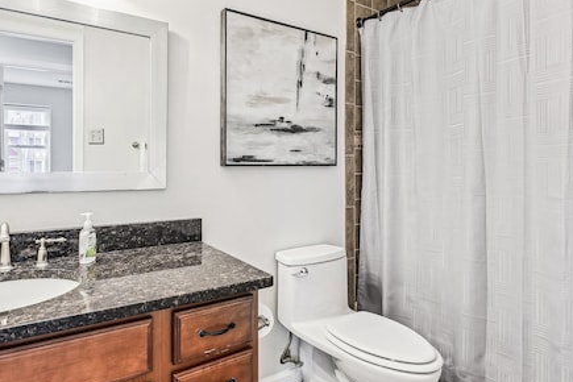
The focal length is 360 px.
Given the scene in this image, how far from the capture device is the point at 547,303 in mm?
1547

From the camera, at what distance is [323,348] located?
5.33 ft

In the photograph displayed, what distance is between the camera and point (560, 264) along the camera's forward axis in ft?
4.92

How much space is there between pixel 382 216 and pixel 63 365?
5.66ft

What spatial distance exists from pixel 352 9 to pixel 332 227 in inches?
50.2

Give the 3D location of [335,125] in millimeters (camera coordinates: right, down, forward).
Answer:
(258, -370, 2049)

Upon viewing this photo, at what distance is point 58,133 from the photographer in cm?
123

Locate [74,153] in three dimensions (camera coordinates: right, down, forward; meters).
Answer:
(-0.81, -0.14, 1.27)

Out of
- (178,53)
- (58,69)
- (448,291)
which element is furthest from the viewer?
(448,291)

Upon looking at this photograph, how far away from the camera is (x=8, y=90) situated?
1137 mm

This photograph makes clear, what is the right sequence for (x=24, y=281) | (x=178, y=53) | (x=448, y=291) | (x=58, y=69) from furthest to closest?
(x=448, y=291) → (x=178, y=53) → (x=58, y=69) → (x=24, y=281)

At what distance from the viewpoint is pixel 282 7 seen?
1.82 m

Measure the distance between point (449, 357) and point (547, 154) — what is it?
102 centimetres

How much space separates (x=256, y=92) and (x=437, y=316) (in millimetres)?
1413

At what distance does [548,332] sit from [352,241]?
942mm

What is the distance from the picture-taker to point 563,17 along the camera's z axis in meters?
1.46

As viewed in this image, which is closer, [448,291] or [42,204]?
[42,204]

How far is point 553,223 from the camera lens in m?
1.52

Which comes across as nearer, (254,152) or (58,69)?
(58,69)

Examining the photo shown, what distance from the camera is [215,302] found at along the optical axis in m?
1.02

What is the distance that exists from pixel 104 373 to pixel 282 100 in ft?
4.58

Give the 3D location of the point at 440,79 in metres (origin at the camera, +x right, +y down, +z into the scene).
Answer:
(0.74, -0.56, 1.86)
